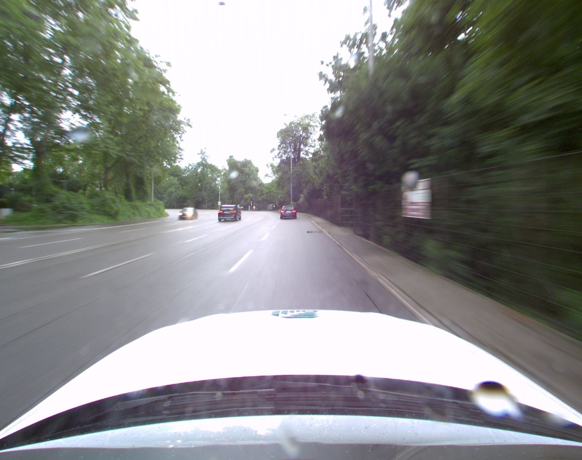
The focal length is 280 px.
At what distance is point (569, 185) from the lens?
5.09 metres

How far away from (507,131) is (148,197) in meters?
53.8

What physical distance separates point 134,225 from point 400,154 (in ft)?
76.2

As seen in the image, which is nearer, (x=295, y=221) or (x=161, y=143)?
(x=295, y=221)

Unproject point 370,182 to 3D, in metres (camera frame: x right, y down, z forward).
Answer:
(2.79, -1.64, 9.80)

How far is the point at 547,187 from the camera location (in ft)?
15.1

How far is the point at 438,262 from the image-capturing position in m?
6.48

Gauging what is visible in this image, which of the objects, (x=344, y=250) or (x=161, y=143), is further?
(x=161, y=143)

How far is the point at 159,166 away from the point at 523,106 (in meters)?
47.1

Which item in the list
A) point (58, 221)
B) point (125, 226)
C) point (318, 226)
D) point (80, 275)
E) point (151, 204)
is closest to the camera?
point (80, 275)

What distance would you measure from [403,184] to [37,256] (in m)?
11.0

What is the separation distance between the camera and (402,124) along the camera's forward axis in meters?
7.02

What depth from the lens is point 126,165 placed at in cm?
3354

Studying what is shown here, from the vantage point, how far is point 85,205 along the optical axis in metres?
27.4

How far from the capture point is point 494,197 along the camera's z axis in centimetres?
513

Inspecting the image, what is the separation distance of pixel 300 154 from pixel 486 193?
169 feet

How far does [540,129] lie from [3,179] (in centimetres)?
5633

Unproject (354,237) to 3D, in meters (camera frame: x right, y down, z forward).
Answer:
(2.60, 0.28, 11.66)

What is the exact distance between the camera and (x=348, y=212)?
60.4 ft

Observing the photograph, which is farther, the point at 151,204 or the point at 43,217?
the point at 151,204

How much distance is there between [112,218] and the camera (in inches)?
1200

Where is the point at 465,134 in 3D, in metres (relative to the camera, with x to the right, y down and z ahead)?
(3.72, -2.01, 5.89)

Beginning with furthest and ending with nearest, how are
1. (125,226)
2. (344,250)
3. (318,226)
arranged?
(125,226)
(318,226)
(344,250)
